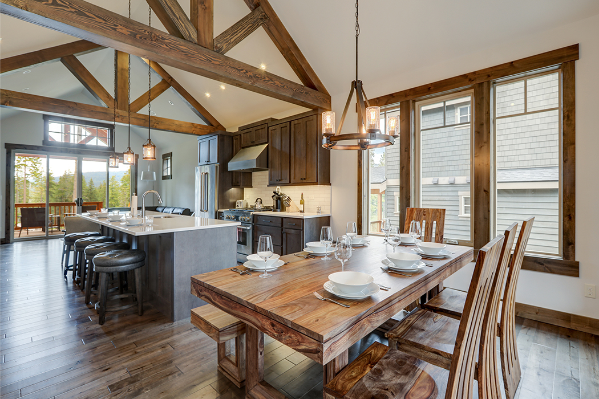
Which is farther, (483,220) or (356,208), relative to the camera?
(356,208)

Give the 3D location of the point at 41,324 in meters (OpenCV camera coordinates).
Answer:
(-2.50, 1.21, 2.67)

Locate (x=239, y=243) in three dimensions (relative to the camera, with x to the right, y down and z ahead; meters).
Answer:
(-1.16, 0.84, 5.31)

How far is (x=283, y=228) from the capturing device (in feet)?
14.9

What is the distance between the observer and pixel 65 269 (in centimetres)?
408

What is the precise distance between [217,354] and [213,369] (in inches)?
7.2

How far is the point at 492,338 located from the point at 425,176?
102 inches

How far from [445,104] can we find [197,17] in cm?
318

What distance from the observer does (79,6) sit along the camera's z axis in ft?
7.51

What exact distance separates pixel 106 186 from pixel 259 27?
24.1 ft

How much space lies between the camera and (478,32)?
3006mm

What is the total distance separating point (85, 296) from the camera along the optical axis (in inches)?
128

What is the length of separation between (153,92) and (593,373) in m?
7.78

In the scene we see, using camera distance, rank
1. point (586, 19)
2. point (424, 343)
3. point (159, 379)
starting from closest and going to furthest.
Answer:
point (424, 343) → point (159, 379) → point (586, 19)

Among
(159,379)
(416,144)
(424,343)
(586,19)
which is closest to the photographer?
(424,343)

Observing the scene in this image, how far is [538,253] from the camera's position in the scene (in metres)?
2.89

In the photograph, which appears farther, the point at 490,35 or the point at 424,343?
the point at 490,35

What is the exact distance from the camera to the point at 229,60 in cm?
330

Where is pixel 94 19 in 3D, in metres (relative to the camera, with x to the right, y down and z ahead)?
(-1.76, -1.54, 2.36)

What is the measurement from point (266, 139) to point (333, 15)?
2439 millimetres

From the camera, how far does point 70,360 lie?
2.08 m

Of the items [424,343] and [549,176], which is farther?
[549,176]

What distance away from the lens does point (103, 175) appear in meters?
8.52
